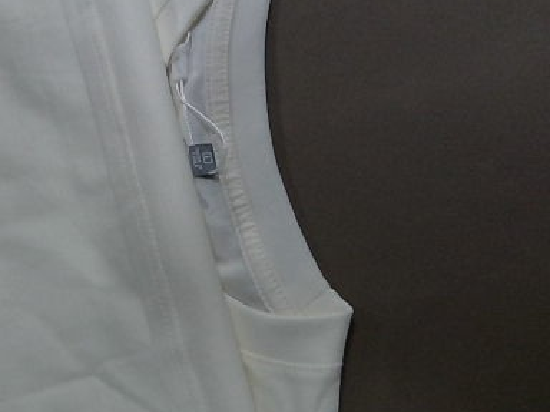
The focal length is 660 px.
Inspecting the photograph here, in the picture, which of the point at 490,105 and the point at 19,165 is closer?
the point at 490,105

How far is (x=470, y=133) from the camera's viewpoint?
271mm

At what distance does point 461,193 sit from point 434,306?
0.05 metres

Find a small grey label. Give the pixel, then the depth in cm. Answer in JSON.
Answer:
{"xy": [204, 158], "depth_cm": 30.6}

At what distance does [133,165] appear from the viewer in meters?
0.32

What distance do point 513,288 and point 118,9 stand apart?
22.3 cm

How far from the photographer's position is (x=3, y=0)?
35.4 centimetres

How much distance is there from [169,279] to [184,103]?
83 millimetres

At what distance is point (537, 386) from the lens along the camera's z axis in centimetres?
25.2

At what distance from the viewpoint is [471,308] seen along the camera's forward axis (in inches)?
10.34

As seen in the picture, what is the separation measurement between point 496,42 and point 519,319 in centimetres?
11.0

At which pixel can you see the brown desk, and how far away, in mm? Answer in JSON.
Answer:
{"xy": [516, 312], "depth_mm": 257}

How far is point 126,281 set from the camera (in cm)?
31.3

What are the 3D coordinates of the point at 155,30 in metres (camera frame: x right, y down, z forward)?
(-0.058, -0.085, 0.318)

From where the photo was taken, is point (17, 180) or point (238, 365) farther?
point (17, 180)

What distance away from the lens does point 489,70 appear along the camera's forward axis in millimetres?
272

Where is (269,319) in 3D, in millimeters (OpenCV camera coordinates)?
(-2, 50, 288)

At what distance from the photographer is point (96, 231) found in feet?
1.05

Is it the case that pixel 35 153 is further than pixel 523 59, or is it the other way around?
pixel 35 153
